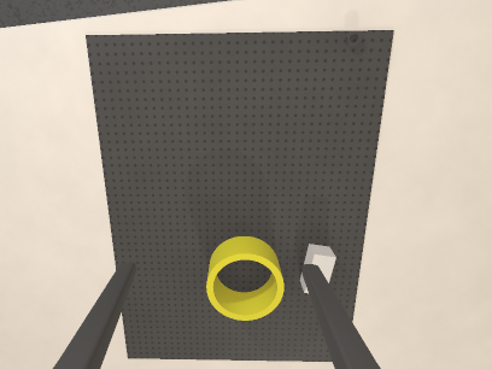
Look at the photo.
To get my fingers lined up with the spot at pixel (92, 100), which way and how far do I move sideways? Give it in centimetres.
left: 14.7
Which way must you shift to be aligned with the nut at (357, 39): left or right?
right
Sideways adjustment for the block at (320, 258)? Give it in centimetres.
right: 11.9
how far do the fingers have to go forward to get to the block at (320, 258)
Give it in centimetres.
19.3
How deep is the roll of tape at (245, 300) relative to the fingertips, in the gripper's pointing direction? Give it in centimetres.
19.8
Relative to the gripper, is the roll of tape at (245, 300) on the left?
no
